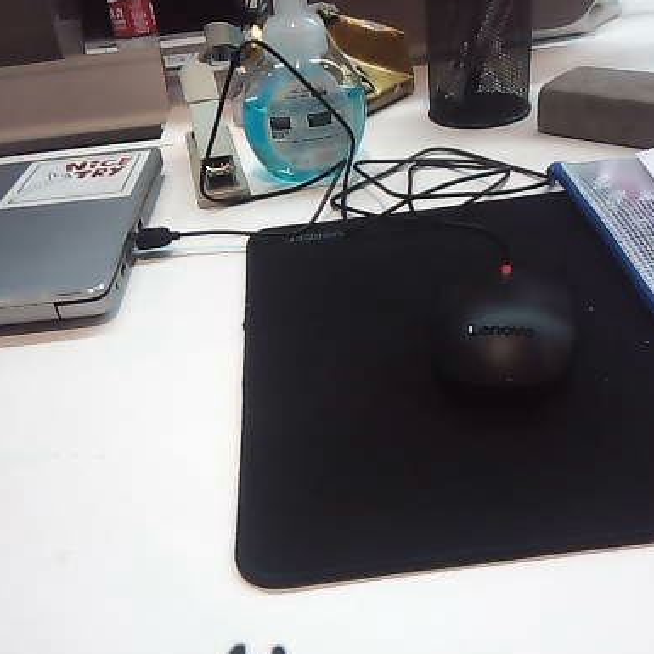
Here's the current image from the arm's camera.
Q: If a laser pointer's dot moved from the bottle at 294,135 to the mouse on a screen displaying this picture, would it travel left or right?
A: Right
Q: If I'm looking into the lens and want the bottle at 294,135 moved next to the mouse, do I move it to my left or right?
A: Left
Q: Picture a shutter sliding down over the image from the top. Which gets covered first: the mouse or the bottle at 294,135?
A: The bottle
Q: For an observer way out past the bottle at 294,135 and the mouse, facing the camera, which would be the background object, the bottle at 294,135 or the mouse?
A: The mouse
Q: Raising the minimum range of a depth filter until one of the mouse or the bottle at 294,135 is dropped, which goes first?
A: The mouse
